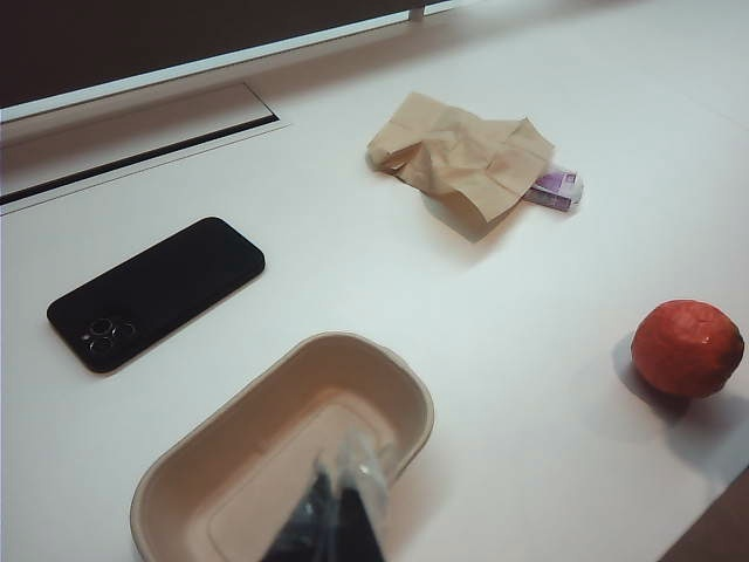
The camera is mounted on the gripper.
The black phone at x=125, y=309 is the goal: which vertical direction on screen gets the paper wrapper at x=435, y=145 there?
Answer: down
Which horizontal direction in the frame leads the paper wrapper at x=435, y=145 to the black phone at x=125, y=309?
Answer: left
